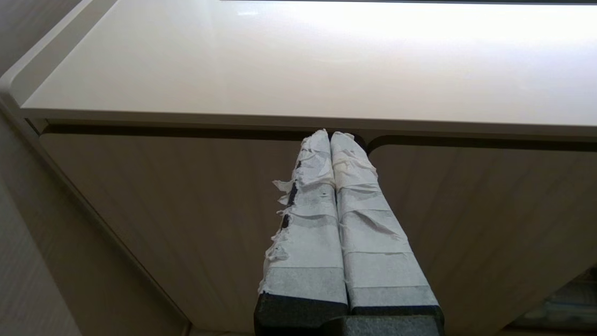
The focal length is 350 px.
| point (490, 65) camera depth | 18 inches |
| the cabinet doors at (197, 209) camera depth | 21 inches |
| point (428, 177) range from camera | 18 inches |
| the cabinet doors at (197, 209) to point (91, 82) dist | 9 inches |
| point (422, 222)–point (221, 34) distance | 16 inches |
